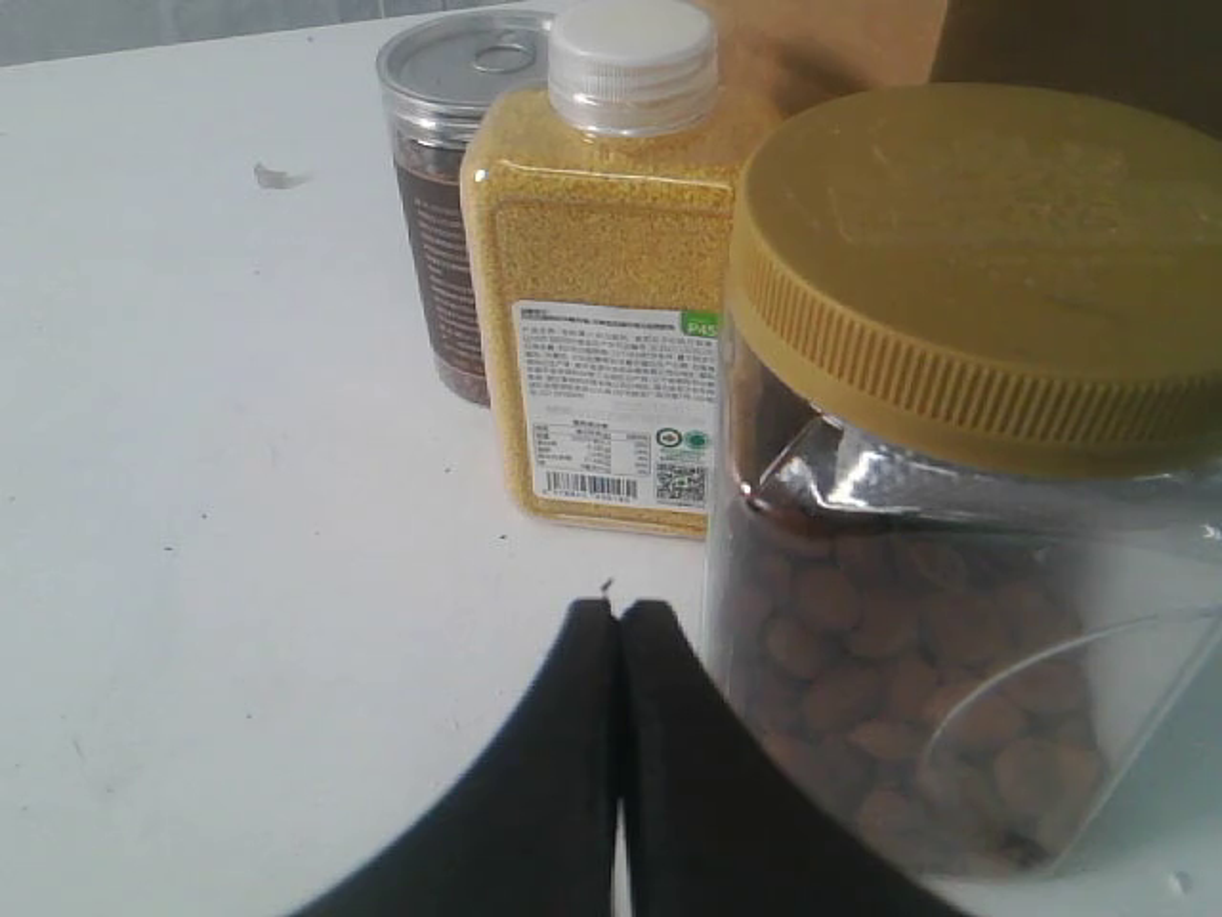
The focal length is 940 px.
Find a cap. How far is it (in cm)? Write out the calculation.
Pixel: (634, 62)
Edge pixels: (548, 67), (716, 67)
Apparent span = 716 - 548 = 168 px
Physical span ~ 3.9 cm
Distance from the camera = focal length * physical span / apparent span = 940 * 3.9 / 168 = 21.8 cm
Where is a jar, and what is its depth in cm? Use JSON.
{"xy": [965, 583], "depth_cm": 15.5}
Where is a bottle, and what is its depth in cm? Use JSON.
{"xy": [600, 176], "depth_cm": 21.8}
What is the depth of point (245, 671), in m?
0.27
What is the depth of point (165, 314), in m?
0.41
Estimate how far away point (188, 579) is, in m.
0.30
